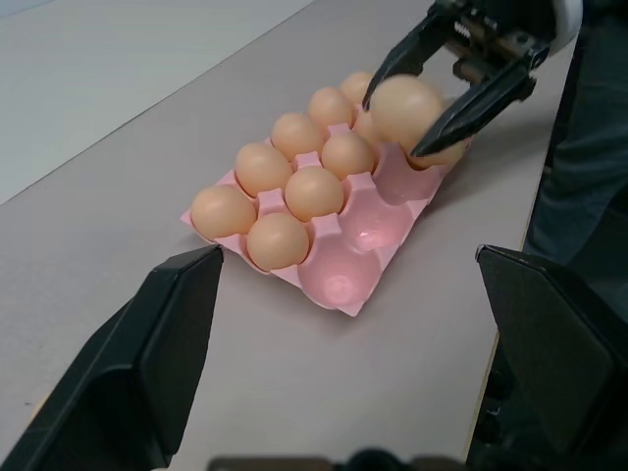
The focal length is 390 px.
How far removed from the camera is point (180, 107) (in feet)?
1.270

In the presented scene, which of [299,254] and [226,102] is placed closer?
[299,254]

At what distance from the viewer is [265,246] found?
0.732 feet

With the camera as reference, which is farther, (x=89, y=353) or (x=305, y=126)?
(x=305, y=126)

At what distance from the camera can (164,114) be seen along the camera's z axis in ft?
1.244

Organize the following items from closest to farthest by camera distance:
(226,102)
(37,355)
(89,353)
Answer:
1. (89,353)
2. (37,355)
3. (226,102)

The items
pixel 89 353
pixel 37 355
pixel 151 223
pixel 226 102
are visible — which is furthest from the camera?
pixel 226 102

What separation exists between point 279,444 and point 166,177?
0.227m

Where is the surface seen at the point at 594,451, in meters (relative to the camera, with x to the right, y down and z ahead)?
(0.048, 0.037, 0.065)

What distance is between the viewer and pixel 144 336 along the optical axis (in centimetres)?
6.2

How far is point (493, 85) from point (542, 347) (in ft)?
0.633

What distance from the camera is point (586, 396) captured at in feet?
0.213

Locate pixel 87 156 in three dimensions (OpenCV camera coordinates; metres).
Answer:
(-0.199, -0.071, 0.337)

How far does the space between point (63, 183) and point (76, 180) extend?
0.010 meters

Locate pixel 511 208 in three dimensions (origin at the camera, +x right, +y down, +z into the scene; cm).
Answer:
(15.1, -2.2, 29.3)

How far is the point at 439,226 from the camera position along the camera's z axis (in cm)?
28.3

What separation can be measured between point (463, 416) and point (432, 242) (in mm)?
118

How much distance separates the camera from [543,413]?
76 millimetres

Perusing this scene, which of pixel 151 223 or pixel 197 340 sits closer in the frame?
pixel 197 340

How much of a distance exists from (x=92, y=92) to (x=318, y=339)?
1.200ft

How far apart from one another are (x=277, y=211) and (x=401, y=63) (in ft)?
0.464

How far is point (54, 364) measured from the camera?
21.6 cm

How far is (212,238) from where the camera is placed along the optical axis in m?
0.246
